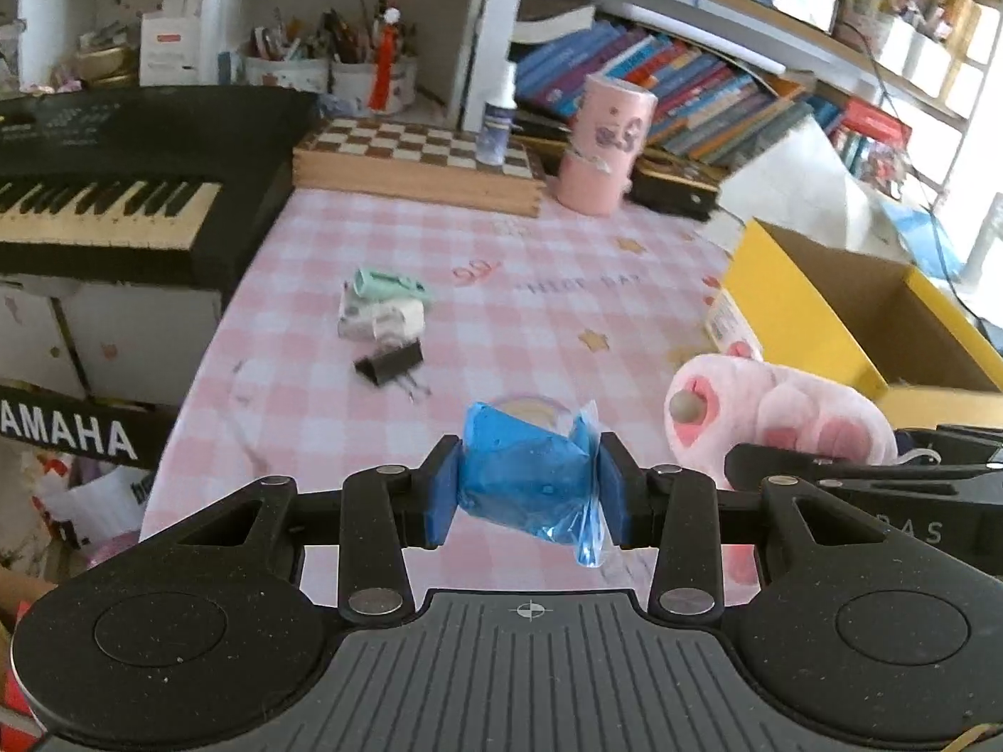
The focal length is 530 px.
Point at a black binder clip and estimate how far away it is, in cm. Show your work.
Position in the image: (387, 364)
Edges: (361, 375), (422, 354)
Apparent size = sqrt((422 - 361)^2 + (375 - 354)^2) = 65 px
True size ≈ 4.3 cm
Depth = focal length * true size / apparent size = 530 * 4.3 / 65 = 35.1 cm
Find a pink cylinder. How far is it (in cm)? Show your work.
Position in the image: (605, 144)
Edges: (570, 136), (638, 157)
Apparent size = sqrt((638 - 570)^2 + (157 - 136)^2) = 71 px
True size ≈ 8.3 cm
Depth = focal length * true size / apparent size = 530 * 8.3 / 71 = 62.0 cm
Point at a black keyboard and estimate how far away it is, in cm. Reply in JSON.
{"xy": [97, 183], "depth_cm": 42.5}
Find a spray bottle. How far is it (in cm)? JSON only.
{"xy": [499, 115], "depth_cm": 53.3}
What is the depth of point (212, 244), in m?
0.400
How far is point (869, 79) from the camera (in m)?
0.833
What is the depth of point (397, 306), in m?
0.358
